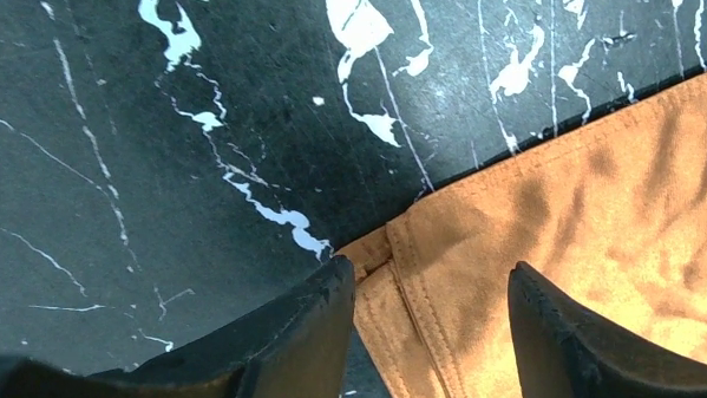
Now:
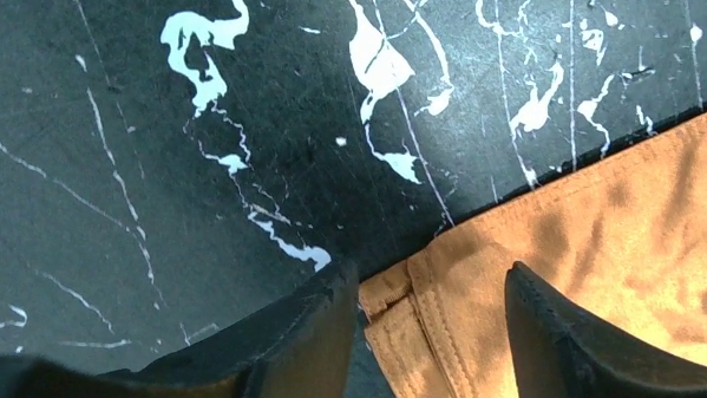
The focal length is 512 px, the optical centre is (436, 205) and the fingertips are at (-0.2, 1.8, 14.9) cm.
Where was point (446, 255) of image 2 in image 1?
[426, 221]
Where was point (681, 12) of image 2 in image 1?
out of view
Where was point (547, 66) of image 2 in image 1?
[527, 28]
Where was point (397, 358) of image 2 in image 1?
[377, 327]
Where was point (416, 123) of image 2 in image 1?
[394, 83]
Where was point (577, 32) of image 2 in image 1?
out of view
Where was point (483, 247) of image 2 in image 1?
[463, 213]
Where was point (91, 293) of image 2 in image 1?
[62, 254]
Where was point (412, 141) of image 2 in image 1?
[391, 102]
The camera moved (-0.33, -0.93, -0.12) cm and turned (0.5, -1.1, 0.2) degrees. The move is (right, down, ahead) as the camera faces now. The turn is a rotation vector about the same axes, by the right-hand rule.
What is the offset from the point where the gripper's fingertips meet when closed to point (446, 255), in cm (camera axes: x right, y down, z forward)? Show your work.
In image 1: (426, 221)
Lens distortion: small
Corrected for the turn = (426, 221) rotated by (-0.5, 1.1, -0.2) degrees = (436, 225)
Shift in y = 225 − 255 = -30 px
Pixels from centre = 225 − 205 = 20 px
Depth = (focal length × move down − pixels from centre × move ahead) / shift = (512 × (-0.93) − 20 × (-0.12)) / (-30) = (-476.16 − (-2.4)) / (-30) = -473.76 / (-30) = 15.8 cm
Right of the camera = (x − centre x) × depth / focal length = (446 − 436) × 15.8 / 512 = 0.3 cm
Down from the camera = (y − centre y) × depth / focal length = (255 − 205) × 15.8 / 512 = 1.5 cm
Offset = (right, down, depth) − fingertips = (0.3, 1.5, 15.8) − (-0.2, 1.8, 14.9) = (0.5, -0.3, 0.9) cm
Between the fingers? maybe
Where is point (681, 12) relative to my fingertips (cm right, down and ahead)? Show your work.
In image 1: out of view, so can't triangulate
Depth by eye ≈ 14.9 cm
Right of the camera = (x − centre x) × depth / focal length = (681 − 436) × 14.9 / 512 = 7.1 cm
Down from the camera = (y − centre y) × depth / focal length = (12 − 205) × 14.9 / 512 = -5.6 cm
Offset = (right, down, depth) − fingertips = (7.1, -5.6, 14.9) − (-0.2, 1.8, 14.9) = (7.3, -7.4, 0.0) cm
Between the fingers? no
